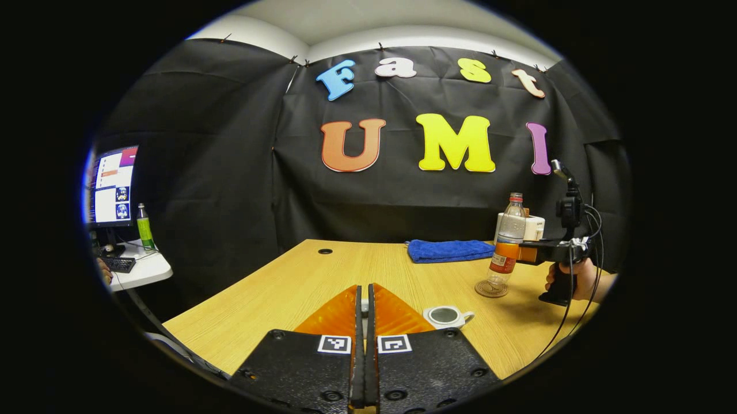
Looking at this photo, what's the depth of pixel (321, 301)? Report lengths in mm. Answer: 302
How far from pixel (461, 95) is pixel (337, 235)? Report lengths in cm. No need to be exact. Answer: 99
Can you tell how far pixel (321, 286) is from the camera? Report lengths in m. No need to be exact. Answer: 0.36
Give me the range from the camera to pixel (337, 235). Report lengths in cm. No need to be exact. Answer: 81
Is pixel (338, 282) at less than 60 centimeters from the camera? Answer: yes
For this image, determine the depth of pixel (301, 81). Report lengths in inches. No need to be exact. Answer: 33
